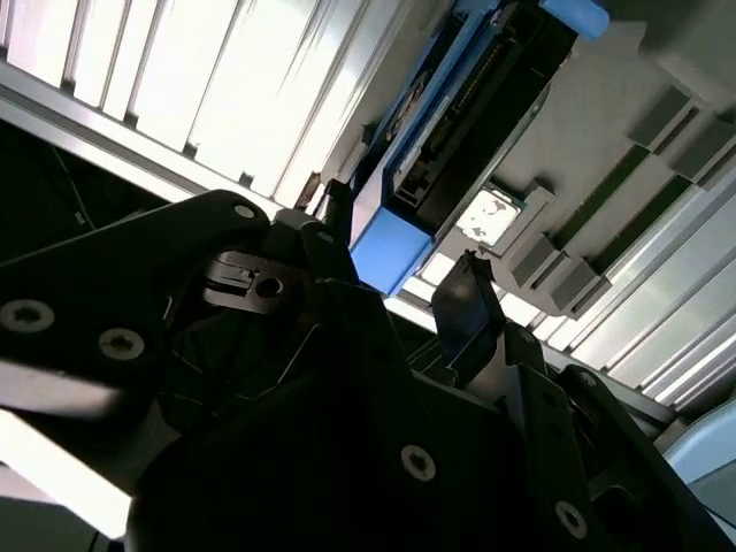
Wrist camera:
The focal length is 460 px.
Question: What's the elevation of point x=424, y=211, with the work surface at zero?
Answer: 15.4 centimeters

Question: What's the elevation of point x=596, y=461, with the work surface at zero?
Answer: 22.4 centimeters

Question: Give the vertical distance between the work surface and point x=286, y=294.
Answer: 20.3 centimeters

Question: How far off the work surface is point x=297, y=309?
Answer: 20.3 centimeters

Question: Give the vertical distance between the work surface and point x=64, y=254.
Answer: 22.7 centimeters

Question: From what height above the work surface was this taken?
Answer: 29.1 centimeters

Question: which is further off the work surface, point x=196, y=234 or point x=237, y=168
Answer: point x=196, y=234

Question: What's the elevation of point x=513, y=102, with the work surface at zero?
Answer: 15.4 centimeters

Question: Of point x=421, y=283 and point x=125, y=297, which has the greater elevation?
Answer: point x=125, y=297

